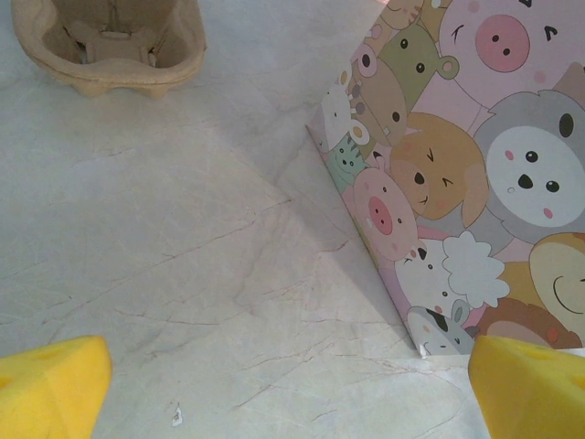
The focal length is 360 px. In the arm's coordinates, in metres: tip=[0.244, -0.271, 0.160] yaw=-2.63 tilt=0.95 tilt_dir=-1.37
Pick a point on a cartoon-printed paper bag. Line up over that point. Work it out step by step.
Cartoon-printed paper bag: pixel (448, 130)
Going straight down, the gripper lands at: (195, 372)
Offset right in the picture ≈ 0.099 m
Offset up in the picture ≈ 0.114 m
Picture right, in the arm's axes = (cos(yaw), sin(yaw)) = (cos(-2.63), sin(-2.63)) = (-0.872, -0.490)
Picture up, in the arm's axes = (-sin(yaw), cos(yaw)) = (0.490, -0.872)
Move = offset right * picture right + offset up * picture up = 0.099 * (-0.872, -0.490) + 0.114 * (0.490, -0.872) = (-0.030, -0.148) m
New position = tip + move = (0.244, -0.271) + (-0.030, -0.148) = (0.214, -0.419) m
Distance to move = sqrt((-0.030)^2 + (-0.148)^2) = 0.151 m
Already lined up (within 0.02 m)? 0.151 >= 0.02, so no
